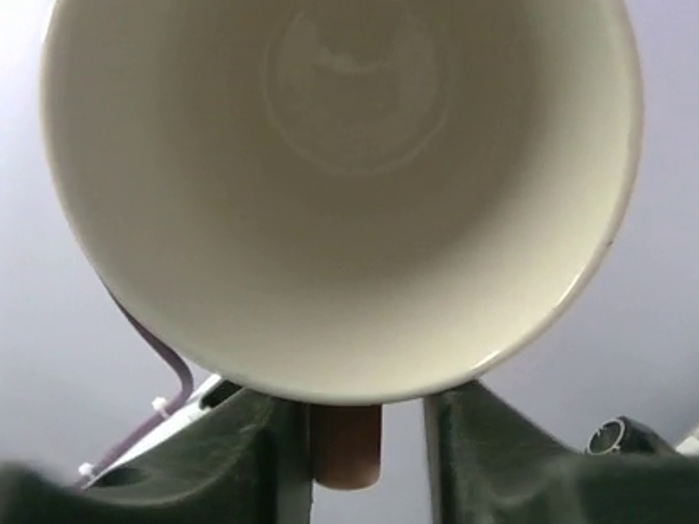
depth from camera for the spot at (337,108)
Answer in centimetres. Tell me briefly.
Answer:
It's roughly 13.5 centimetres from the lens.
What is the depth value of the spot at (90,373), in centimetres? Tell me briefly.
Answer:
About 80.7 centimetres from the camera.
For my depth test, please say which of the spot at (354,74) and the spot at (586,445) is the farther object. Tell me briefly.
Answer:
The spot at (586,445) is further away.
